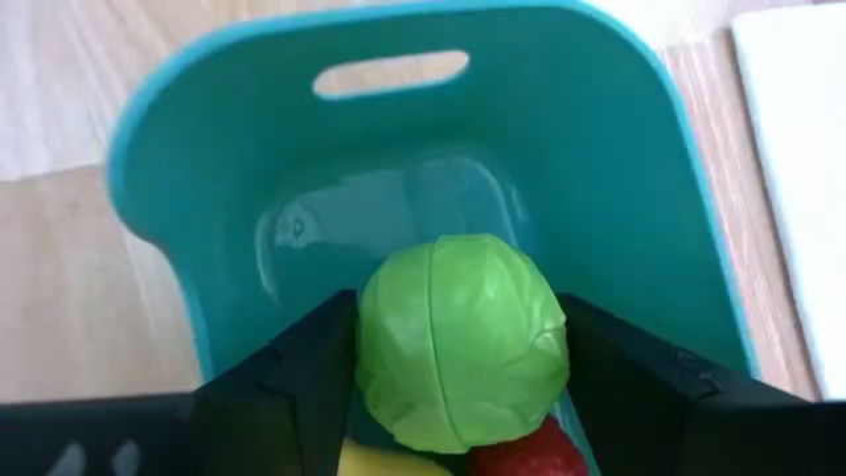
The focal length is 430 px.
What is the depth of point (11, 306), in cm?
10.4
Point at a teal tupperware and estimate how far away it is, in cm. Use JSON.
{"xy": [280, 183], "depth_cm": 11.8}
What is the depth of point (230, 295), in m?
0.10
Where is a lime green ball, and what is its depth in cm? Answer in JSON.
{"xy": [463, 374], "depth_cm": 9.1}
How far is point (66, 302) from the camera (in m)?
0.11
